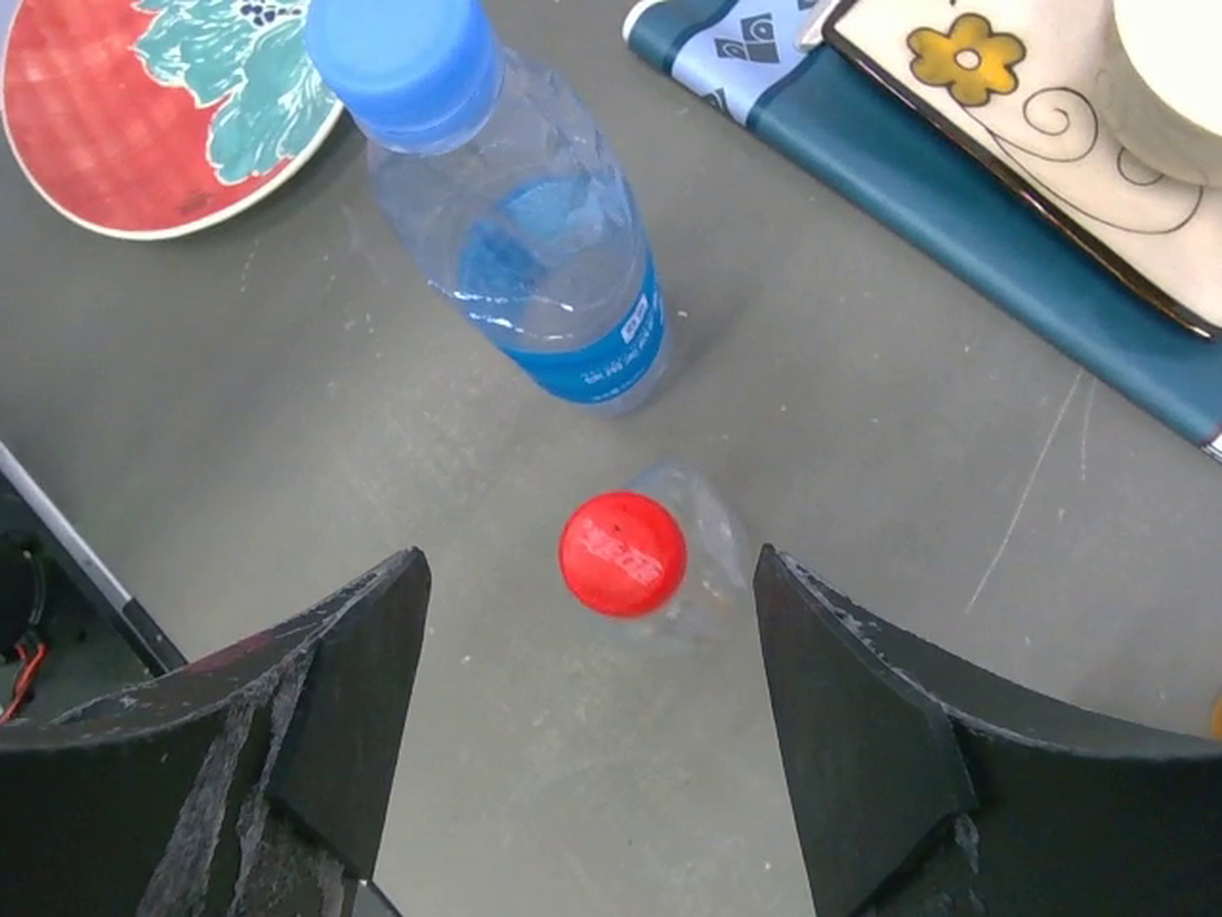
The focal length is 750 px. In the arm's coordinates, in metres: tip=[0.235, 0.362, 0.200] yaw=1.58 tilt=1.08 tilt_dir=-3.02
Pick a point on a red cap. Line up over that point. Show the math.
Red cap: pixel (621, 543)
Going straight down, the gripper lands at: (612, 572)
Offset right in the picture ≈ 0.002 m
Offset up in the picture ≈ 0.007 m
Picture right, in the arm's axes = (cos(yaw), sin(yaw)) = (cos(1.58), sin(1.58)) = (-0.009, 1.000)
Picture up, in the arm's axes = (-sin(yaw), cos(yaw)) = (-1.000, -0.009)
Move = offset right · picture right + offset up · picture up = 0.002 · (-0.009, 1.000) + 0.007 · (-1.000, -0.009) = (-0.007, 0.002) m
Goal = tip + move = (0.235, 0.362) + (-0.007, 0.002) = (0.228, 0.364) m
Length of the move = √((-0.007)² + 0.002²) = 0.007 m
Already lined up (within 0.02 m)? 0.007 < 0.02, so yes
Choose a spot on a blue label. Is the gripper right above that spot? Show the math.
Blue label: pixel (596, 373)
Going straight down, the gripper lands at: (612, 572)
Offset right in the picture ≈ -0.019 m
Offset up in the picture ≈ 0.074 m
Picture right, in the arm's axes = (cos(yaw), sin(yaw)) = (cos(1.58), sin(1.58)) = (-0.009, 1.000)
Picture up, in the arm's axes = (-sin(yaw), cos(yaw)) = (-1.000, -0.009)
Move = offset right · picture right + offset up · picture up = -0.019 · (-0.009, 1.000) + 0.074 · (-1.000, -0.009) = (-0.074, -0.020) m
Goal = tip + move = (0.235, 0.362) + (-0.074, -0.020) = (0.161, 0.342) m
Length of the move = √((-0.074)² + (-0.020)²) = 0.077 m
Lined up (within 0.02 m)? 0.077 ≥ 0.02, so no
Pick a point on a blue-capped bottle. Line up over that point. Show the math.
Blue-capped bottle: pixel (503, 191)
Going straight down, the gripper lands at: (612, 572)
Offset right in the picture ≈ -0.020 m
Offset up in the picture ≈ 0.082 m
Picture right, in the arm's axes = (cos(yaw), sin(yaw)) = (cos(1.58), sin(1.58)) = (-0.009, 1.000)
Picture up, in the arm's axes = (-sin(yaw), cos(yaw)) = (-1.000, -0.009)
Move = offset right · picture right + offset up · picture up = -0.020 · (-0.009, 1.000) + 0.082 · (-1.000, -0.009) = (-0.082, -0.021) m
Goal = tip + move = (0.235, 0.362) + (-0.082, -0.021) = (0.153, 0.341) m
Length of the move = √((-0.082)² + (-0.021)²) = 0.085 m
Already lined up (within 0.02 m)? 0.085 ≥ 0.02, so no
